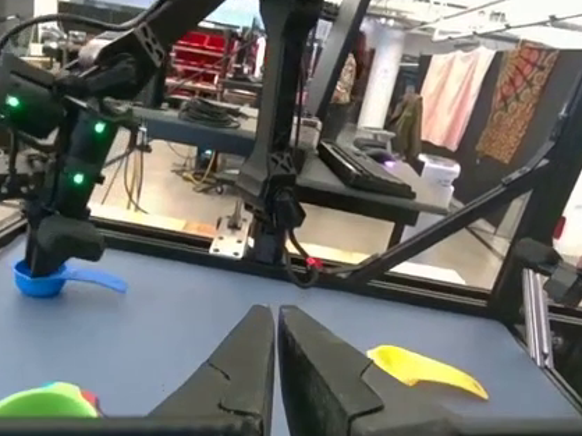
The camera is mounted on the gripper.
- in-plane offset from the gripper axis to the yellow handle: right 182 millimetres and down 233 millimetres
